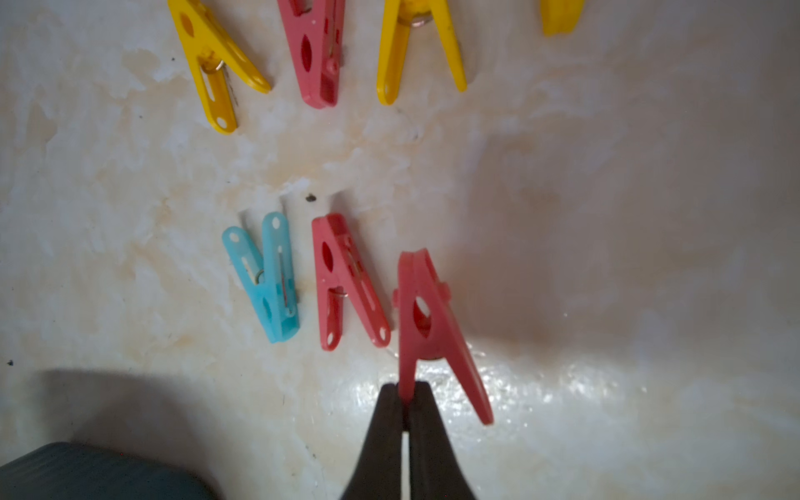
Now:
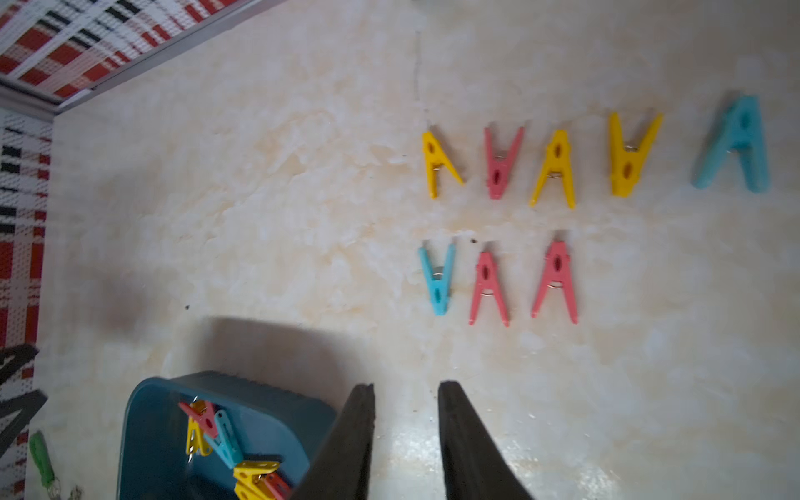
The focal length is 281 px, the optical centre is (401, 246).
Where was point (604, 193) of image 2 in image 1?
[527, 37]
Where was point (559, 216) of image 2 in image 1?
[445, 112]
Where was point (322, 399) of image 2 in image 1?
[185, 464]
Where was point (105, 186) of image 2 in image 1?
out of view
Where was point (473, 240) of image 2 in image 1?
[310, 197]
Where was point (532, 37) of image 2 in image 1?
out of view
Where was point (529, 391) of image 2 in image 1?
hidden
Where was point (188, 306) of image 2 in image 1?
[11, 362]
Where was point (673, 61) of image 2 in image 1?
out of view
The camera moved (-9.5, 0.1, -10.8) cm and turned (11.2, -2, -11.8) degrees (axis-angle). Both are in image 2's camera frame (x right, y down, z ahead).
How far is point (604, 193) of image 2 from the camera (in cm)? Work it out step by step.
Same point in image 1: (527, 37)
Lens distortion: small, but non-square pixels can throw off triangulation
Estimated depth ≈ 20.6 cm
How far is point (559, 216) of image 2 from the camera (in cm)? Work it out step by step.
Same point in image 1: (445, 112)
Lens distortion: small, but non-square pixels can throw off triangulation
Estimated depth ≈ 21.5 cm
